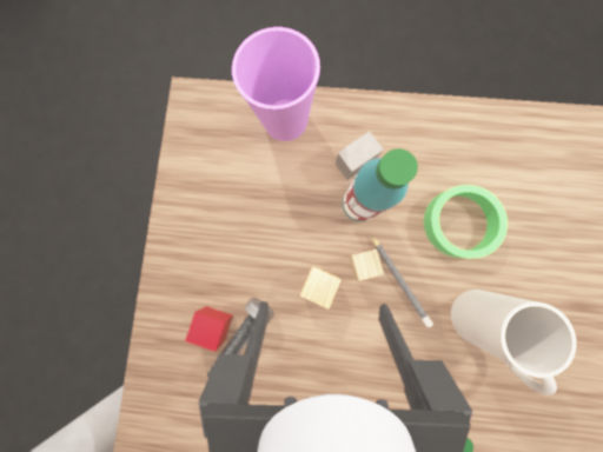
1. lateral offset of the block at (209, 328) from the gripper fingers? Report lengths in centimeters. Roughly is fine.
Left 13 centimeters.
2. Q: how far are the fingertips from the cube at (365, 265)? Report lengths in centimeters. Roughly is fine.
15 centimeters.
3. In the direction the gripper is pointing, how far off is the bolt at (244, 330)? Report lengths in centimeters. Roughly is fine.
11 centimeters.
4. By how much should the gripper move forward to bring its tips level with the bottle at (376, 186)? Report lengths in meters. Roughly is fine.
0.07 meters.
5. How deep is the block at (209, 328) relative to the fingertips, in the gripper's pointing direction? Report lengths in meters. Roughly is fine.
0.10 meters.
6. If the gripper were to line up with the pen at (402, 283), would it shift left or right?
Right.
